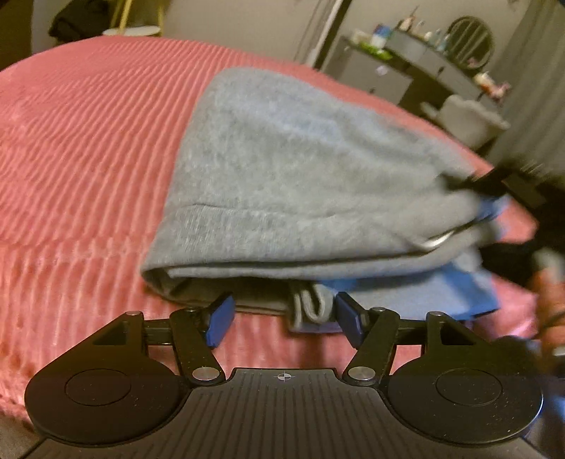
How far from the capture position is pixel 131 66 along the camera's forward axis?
0.310 meters

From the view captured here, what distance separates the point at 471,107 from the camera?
43.48 inches

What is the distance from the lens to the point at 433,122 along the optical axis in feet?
4.569

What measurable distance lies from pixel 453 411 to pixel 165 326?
0.315 ft

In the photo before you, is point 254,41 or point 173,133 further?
point 254,41

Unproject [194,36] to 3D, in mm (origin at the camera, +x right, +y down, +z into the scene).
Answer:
(-649, -1407, 1351)

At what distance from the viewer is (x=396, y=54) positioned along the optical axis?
1.259m

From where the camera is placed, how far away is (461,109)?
115.9cm

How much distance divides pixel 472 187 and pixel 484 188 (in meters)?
0.012

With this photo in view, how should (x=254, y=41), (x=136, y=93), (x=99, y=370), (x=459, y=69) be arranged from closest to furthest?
(x=99, y=370) < (x=136, y=93) < (x=459, y=69) < (x=254, y=41)

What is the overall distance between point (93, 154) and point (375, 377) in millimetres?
277

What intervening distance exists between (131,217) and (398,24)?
6.568 ft

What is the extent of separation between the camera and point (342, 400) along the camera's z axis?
0.173 ft

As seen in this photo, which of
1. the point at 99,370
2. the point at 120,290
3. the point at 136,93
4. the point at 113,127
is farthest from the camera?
the point at 136,93

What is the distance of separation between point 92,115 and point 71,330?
9.75 inches

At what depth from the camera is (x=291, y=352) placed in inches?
6.32

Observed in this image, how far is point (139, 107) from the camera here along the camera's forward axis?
254 mm

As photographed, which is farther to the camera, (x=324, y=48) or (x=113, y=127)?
(x=324, y=48)

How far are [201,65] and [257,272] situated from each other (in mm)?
413

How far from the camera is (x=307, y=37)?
4.694ft

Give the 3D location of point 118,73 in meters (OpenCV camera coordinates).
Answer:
(-0.264, -0.258, 0.288)

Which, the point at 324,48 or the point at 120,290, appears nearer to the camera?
the point at 120,290

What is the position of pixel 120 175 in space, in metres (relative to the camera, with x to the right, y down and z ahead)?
(-0.147, -0.055, 0.194)
